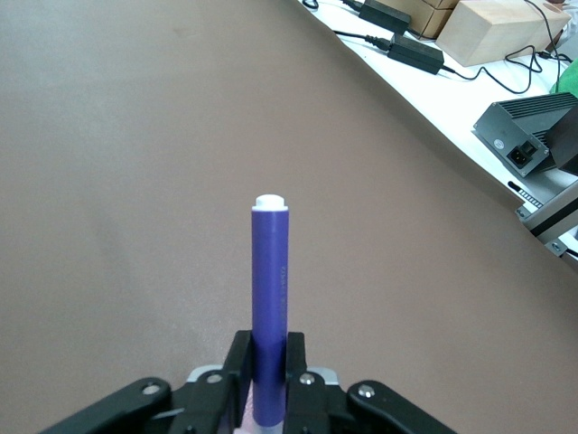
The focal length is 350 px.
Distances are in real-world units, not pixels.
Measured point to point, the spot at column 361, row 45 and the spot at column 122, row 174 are 51.8 centimeters apart.
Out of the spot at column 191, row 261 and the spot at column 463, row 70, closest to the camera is the spot at column 191, row 261.
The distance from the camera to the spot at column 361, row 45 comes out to 65.6 centimeters.
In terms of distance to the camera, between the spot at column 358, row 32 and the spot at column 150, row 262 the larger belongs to the spot at column 358, row 32.
